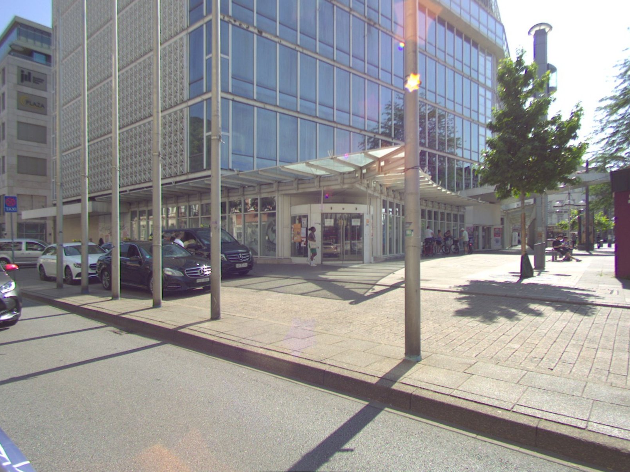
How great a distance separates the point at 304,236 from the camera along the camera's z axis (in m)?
18.3

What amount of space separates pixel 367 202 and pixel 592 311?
44.9ft

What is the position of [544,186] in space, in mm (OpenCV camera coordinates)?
(7085, -1482, 12398)

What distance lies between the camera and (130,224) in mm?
29273

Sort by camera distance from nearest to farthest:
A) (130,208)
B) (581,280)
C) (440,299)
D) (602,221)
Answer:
(440,299) < (581,280) < (130,208) < (602,221)

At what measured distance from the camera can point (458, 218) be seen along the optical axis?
1325 inches

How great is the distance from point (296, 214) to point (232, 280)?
609cm

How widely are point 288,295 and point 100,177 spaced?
2652 centimetres

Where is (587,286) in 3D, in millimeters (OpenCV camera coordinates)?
(6891, 1248, 10209)

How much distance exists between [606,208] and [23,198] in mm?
66353

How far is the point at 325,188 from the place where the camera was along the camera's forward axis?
1758 centimetres

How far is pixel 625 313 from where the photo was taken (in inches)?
282

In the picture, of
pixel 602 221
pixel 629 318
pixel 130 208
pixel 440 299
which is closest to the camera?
pixel 629 318

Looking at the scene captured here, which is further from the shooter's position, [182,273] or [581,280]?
[581,280]

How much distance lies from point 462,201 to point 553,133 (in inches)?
705

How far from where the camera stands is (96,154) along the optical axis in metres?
30.7

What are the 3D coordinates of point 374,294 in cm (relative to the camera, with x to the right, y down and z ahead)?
(145, 139, 967)

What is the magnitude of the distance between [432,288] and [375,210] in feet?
35.2

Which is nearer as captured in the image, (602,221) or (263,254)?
(263,254)

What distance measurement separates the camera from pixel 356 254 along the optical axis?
23644 millimetres

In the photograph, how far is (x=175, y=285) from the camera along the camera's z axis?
9.78 m

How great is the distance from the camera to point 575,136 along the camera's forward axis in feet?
36.3

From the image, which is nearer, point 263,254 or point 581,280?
point 581,280
